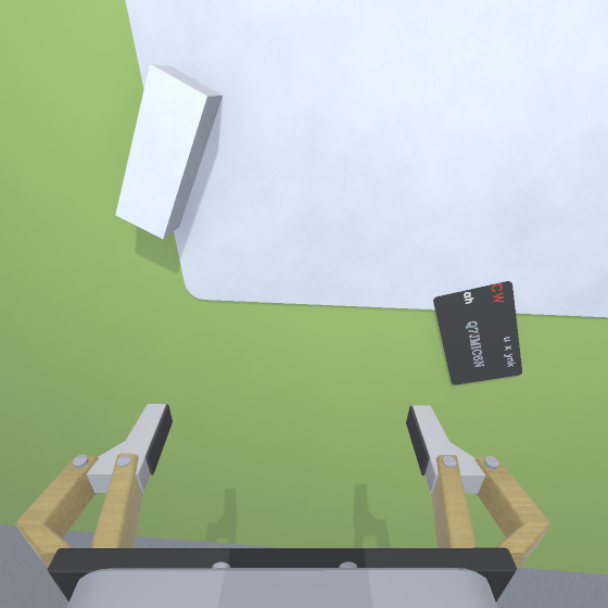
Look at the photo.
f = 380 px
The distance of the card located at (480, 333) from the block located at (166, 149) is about 0.25 m.
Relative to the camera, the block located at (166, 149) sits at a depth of 0.23 m.
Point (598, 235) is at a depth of 0.24 m.
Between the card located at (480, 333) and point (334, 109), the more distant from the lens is the card located at (480, 333).
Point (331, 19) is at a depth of 0.21 m.
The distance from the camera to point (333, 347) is 0.32 m.
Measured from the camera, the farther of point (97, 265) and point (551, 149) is point (97, 265).
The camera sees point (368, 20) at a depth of 0.21 m.
